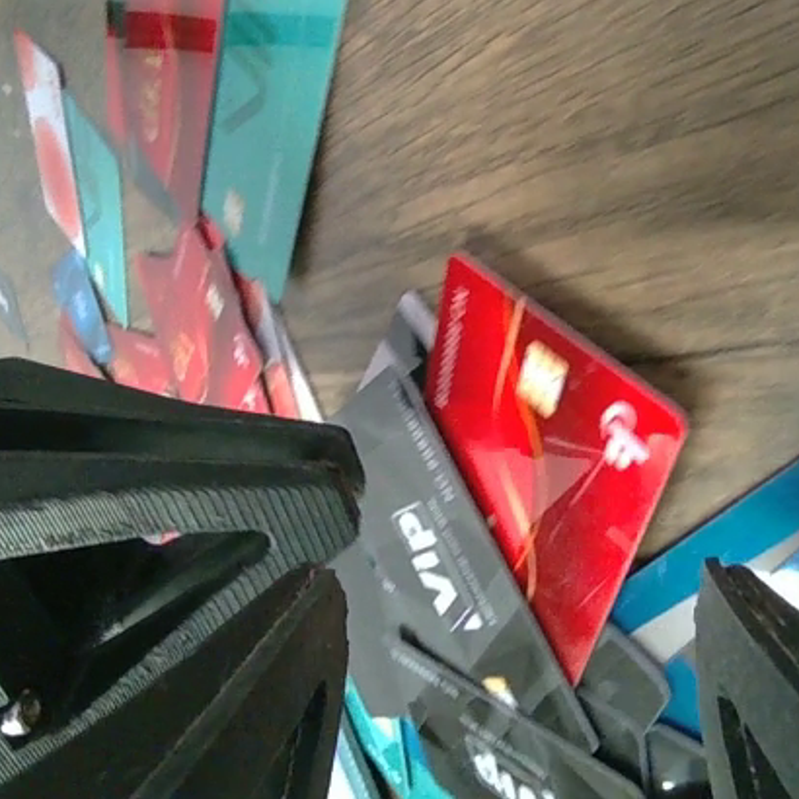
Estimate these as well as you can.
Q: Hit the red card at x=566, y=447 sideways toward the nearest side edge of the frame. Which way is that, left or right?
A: Right.
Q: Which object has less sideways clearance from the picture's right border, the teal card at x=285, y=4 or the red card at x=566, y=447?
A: The red card.
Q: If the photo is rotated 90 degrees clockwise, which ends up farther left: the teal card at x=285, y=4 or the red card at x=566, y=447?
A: The red card.
